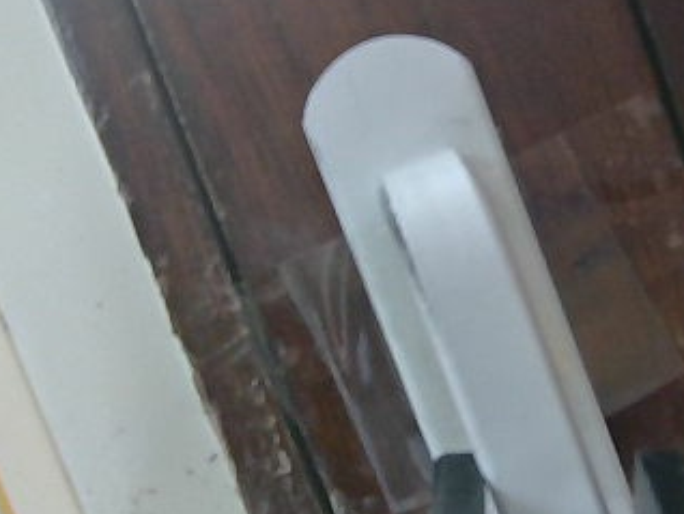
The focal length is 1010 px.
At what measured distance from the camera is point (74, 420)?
0.604 feet

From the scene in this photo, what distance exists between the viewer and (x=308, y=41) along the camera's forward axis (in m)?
0.171

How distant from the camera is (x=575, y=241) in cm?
17.1

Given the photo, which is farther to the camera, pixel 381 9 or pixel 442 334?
pixel 381 9

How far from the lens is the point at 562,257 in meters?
0.171

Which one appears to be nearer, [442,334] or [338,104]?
[442,334]

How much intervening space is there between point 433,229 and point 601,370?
5.1cm

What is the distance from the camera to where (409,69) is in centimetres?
16.3

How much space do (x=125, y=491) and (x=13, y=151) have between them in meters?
0.062

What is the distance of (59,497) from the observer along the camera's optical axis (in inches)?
7.31

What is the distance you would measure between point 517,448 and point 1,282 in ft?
0.312

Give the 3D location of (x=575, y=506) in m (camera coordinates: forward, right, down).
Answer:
(0.143, 0.034, 0.036)

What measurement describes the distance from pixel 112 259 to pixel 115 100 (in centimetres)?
2.7

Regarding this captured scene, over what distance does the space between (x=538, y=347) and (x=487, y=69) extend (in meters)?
0.053

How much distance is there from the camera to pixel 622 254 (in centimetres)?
17.0

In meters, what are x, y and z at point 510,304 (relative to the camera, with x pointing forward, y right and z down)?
(0.140, 0.024, 0.007)

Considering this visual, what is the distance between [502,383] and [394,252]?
32mm

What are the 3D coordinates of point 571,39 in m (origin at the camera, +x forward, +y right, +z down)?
(0.168, 0.039, -0.037)

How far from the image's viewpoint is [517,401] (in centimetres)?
14.2

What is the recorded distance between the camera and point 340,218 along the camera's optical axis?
0.167 meters

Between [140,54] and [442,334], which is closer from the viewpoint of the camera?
[442,334]
